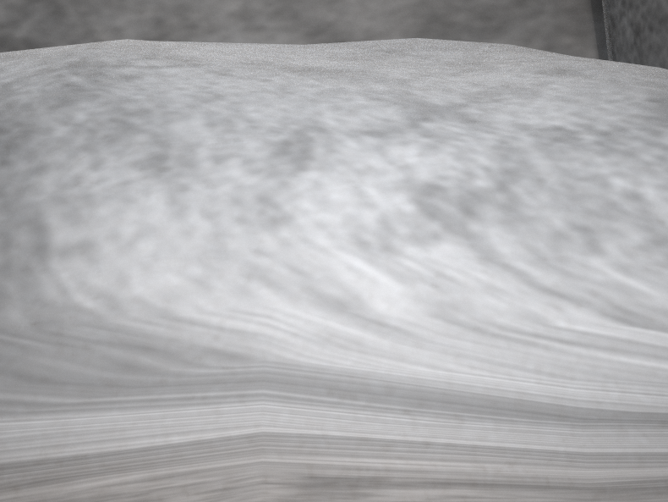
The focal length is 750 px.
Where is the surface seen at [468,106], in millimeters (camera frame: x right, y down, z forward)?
(37, -40, 205)

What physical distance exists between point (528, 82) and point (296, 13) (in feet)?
0.78

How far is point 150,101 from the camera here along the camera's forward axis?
20cm

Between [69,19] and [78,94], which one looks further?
[69,19]

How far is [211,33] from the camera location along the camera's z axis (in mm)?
432

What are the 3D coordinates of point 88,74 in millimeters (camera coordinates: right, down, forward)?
(-70, -50, 209)

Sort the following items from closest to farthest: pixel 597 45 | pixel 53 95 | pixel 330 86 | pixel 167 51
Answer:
pixel 53 95
pixel 330 86
pixel 167 51
pixel 597 45

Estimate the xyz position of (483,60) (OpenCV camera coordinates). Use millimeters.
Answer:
(55, -70, 269)

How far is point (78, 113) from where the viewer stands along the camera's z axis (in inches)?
7.4

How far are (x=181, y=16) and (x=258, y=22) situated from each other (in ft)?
0.15

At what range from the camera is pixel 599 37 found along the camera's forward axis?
422 millimetres

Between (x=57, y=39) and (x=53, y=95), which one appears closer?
(x=53, y=95)

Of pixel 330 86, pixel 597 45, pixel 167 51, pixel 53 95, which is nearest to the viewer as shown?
pixel 53 95

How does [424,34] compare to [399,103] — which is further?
[424,34]

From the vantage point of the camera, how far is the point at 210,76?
22 centimetres

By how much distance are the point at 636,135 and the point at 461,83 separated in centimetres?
6

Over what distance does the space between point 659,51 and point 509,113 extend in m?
0.21

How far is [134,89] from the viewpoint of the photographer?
0.20 metres

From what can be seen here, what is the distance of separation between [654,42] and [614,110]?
0.66 feet

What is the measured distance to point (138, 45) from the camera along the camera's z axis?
0.25 m

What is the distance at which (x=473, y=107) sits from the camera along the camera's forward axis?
20 centimetres

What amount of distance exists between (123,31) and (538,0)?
243 mm

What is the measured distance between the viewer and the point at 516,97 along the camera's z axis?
210 millimetres
